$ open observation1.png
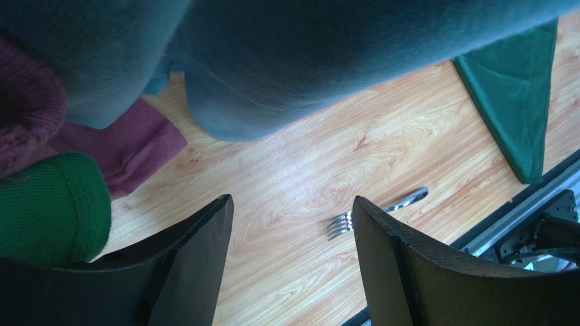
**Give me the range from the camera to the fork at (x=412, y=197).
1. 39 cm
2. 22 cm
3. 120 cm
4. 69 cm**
1. 39 cm

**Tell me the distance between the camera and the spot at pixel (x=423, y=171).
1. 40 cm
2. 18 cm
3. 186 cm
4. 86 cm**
1. 40 cm

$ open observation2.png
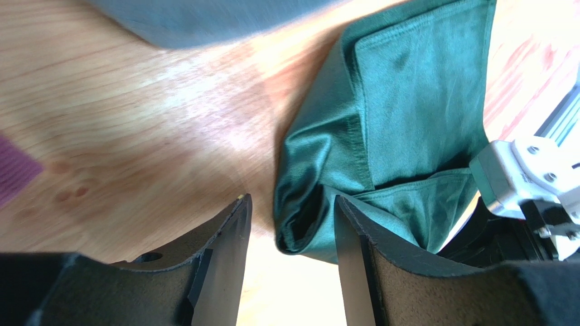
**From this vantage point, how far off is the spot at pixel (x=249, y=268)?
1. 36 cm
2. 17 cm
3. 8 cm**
2. 17 cm

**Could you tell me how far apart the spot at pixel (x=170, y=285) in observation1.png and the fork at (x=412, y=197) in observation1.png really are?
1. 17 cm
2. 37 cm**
2. 37 cm

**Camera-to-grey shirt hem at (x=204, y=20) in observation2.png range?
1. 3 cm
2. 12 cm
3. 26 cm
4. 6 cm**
2. 12 cm

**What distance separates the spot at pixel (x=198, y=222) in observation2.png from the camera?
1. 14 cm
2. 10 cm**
1. 14 cm

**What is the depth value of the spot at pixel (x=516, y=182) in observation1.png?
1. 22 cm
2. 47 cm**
2. 47 cm

